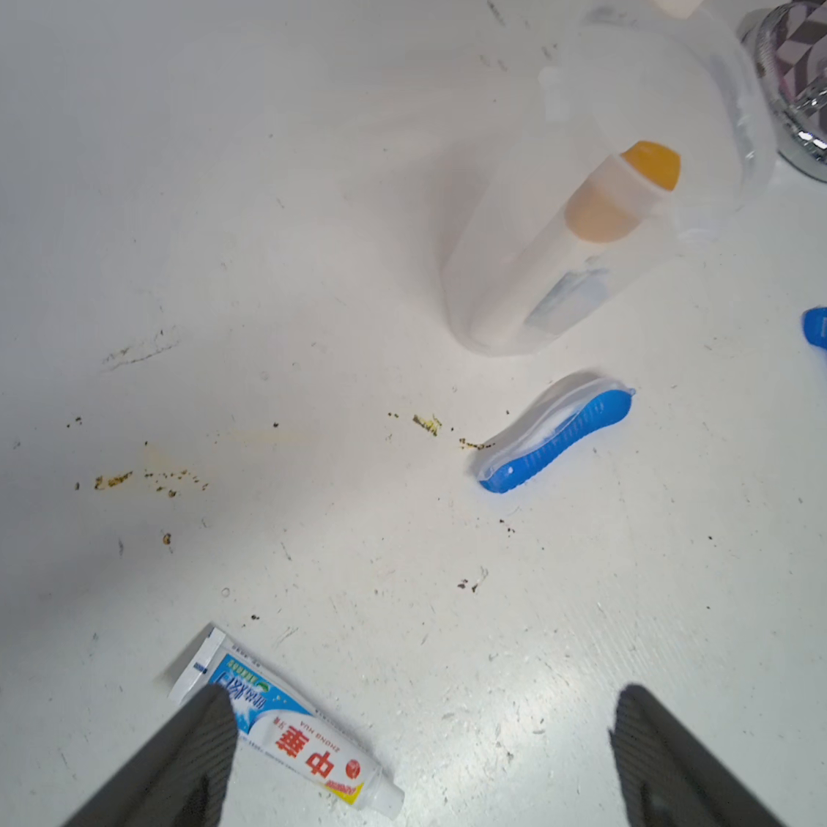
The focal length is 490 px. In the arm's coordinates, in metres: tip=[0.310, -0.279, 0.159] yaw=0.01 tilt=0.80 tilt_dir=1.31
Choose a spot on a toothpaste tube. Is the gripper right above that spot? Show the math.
Toothpaste tube: pixel (282, 726)
Going straight down, the gripper lands at: (320, 632)
Offset right in the picture ~ -0.016 m
Offset up in the picture ~ -0.033 m
Picture right, in the arm's axes = (cos(yaw), sin(yaw)) = (cos(0.01), sin(0.01)) = (1.000, 0.010)
Picture up, in the arm's axes = (-sin(yaw), cos(yaw)) = (-0.010, 1.000)
Move = offset right * picture right + offset up * picture up = -0.016 * (1.000, 0.010) + (-0.033) * (-0.010, 1.000) = (-0.016, -0.033) m
Goal = tip + move = (0.310, -0.279) + (-0.016, -0.033) = (0.294, -0.312) m
Distance to move = sqrt((-0.016)**2 + (-0.033)**2) = 0.037 m
Lined up (within 0.02 m)? 0.037 >= 0.02, so no
